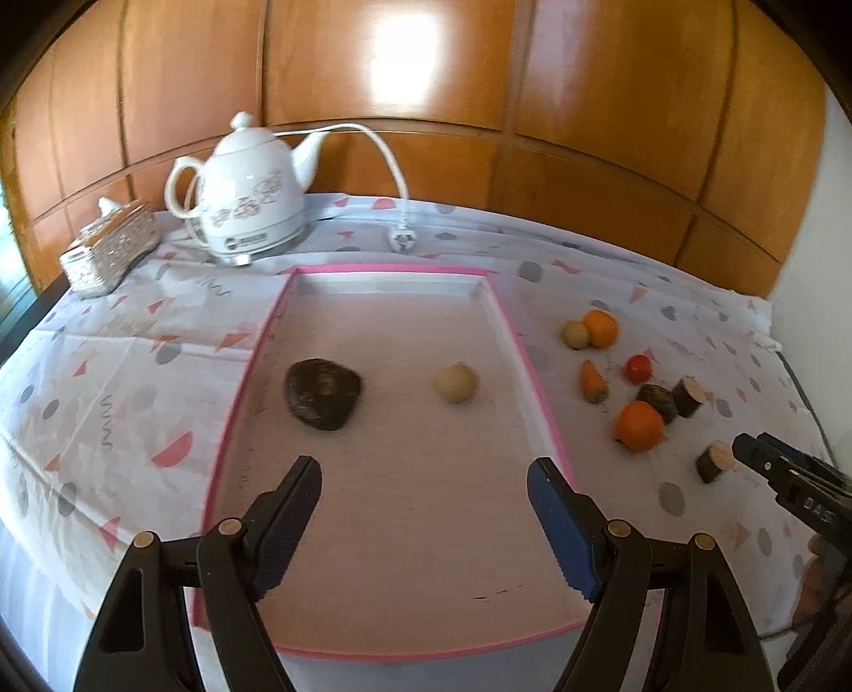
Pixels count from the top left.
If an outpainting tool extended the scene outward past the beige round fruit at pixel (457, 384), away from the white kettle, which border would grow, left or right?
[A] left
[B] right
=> B
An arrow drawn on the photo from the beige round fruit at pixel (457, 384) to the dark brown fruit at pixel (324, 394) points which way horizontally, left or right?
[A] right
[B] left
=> B
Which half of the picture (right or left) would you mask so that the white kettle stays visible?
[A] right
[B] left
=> A
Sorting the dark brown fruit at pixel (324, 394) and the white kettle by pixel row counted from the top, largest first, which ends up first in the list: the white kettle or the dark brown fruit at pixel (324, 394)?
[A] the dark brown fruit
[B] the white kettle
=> A
